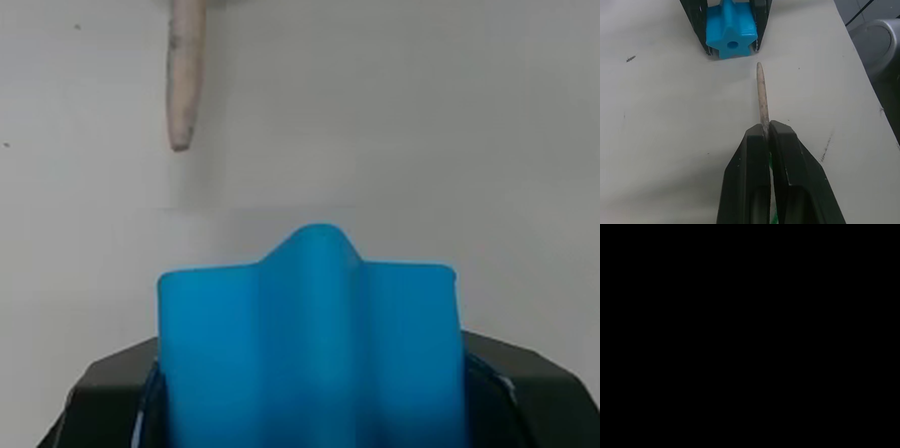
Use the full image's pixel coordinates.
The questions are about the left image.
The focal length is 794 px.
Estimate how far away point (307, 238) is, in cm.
7.7
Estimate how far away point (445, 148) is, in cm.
11.7
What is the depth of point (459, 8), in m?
0.13
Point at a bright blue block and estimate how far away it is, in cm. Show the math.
Position in the image: (314, 402)
Opposite edges: (168, 398), (463, 375)
Span in pixels = √((463 - 168)² + (398 - 375)²) = 296 px
Real span ≈ 3.0 cm
Depth = focal length × real span / span in pixels = 794 × 3.0 / 296 = 8.0 cm
